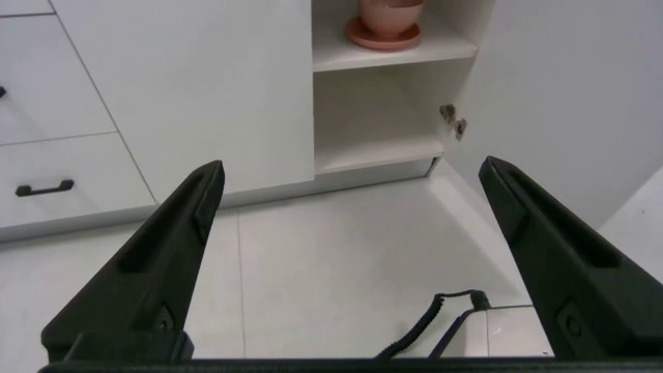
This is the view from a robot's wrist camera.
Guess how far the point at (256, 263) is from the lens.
79.3 centimetres
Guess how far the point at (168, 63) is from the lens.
57.0 centimetres
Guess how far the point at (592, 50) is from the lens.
50.8 centimetres
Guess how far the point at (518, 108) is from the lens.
65.6 centimetres
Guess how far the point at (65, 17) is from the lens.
48.9 centimetres
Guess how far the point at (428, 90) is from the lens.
91.8 centimetres
